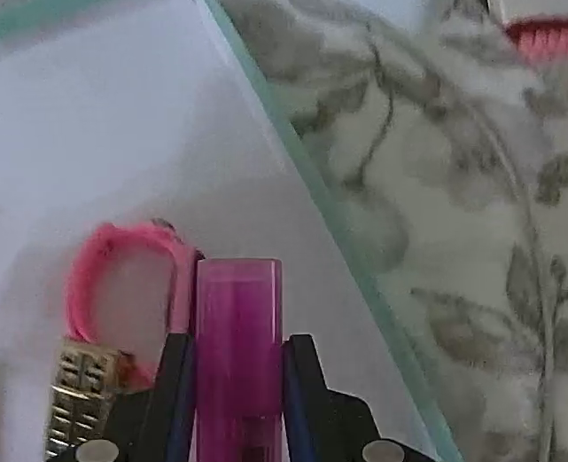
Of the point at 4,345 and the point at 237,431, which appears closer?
the point at 237,431

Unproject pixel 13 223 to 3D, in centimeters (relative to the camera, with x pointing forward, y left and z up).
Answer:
(21.6, 11.7, 0.2)

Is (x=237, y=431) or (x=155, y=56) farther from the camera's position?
(x=155, y=56)

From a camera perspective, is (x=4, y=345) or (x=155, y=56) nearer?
(x=4, y=345)

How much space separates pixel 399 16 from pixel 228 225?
0.148 m

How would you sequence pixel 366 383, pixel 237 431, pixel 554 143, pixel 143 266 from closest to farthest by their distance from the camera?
1. pixel 237 431
2. pixel 366 383
3. pixel 143 266
4. pixel 554 143

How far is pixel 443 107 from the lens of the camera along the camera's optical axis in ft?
0.804

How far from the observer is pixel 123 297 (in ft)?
0.647

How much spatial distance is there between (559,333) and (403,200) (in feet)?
0.274

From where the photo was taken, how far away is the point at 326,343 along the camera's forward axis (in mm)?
189

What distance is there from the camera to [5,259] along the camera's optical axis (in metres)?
0.207

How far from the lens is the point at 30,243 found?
0.693ft

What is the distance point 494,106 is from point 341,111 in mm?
76

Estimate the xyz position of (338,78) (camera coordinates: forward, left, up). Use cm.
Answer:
(25.5, -2.7, 7.3)

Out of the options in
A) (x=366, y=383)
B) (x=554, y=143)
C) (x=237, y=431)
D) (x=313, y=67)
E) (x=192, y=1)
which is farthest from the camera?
(x=192, y=1)

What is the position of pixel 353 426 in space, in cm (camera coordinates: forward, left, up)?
(9.4, -1.3, -3.5)

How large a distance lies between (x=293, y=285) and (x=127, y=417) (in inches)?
4.42

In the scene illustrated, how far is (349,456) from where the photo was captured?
0.085 m

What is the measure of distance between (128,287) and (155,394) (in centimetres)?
10.8

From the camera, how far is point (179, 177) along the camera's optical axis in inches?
8.86

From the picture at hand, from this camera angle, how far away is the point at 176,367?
10.6cm

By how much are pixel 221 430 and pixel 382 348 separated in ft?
0.276

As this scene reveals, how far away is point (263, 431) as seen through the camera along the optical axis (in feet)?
0.384
